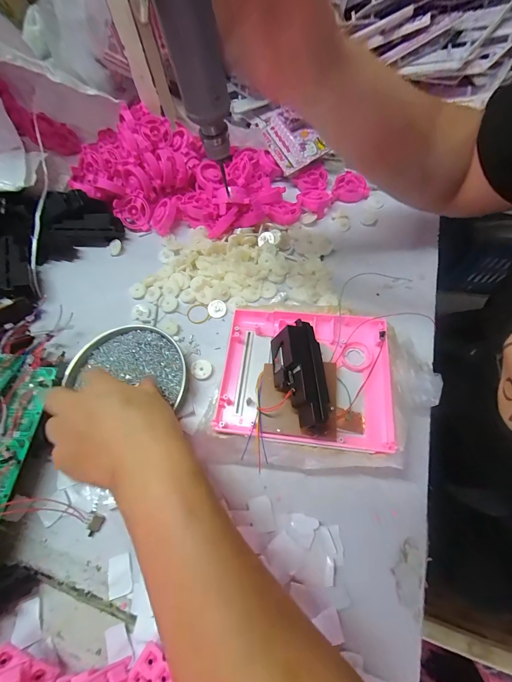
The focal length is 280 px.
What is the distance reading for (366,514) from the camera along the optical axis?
263mm

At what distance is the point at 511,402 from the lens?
21.8cm

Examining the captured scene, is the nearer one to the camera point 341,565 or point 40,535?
point 341,565

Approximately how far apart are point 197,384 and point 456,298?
878mm

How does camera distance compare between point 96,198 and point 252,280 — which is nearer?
point 252,280

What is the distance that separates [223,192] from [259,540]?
43.8 centimetres

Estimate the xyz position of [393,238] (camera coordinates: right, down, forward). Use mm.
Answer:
(193, -143, 398)

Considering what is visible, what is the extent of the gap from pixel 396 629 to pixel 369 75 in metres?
0.426

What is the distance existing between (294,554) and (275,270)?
1.011 ft

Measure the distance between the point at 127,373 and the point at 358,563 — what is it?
0.963 ft

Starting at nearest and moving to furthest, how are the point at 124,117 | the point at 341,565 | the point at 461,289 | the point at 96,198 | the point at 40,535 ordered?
the point at 341,565
the point at 40,535
the point at 96,198
the point at 124,117
the point at 461,289

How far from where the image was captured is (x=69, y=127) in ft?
1.790

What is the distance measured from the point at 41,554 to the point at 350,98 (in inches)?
18.65

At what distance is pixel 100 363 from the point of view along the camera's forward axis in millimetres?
333

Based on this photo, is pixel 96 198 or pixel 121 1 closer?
pixel 121 1

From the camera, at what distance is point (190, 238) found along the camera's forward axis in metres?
0.418

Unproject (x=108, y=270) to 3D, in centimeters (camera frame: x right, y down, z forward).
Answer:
(-21.6, -10.3, 41.6)

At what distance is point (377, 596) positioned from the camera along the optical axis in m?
0.236

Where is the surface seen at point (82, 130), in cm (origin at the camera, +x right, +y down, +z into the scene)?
(-32.8, -39.8, 53.8)

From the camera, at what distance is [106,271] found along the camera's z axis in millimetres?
416

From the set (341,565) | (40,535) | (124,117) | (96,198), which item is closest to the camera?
(341,565)

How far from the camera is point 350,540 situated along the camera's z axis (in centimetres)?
25.4

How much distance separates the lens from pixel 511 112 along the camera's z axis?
0.783 ft
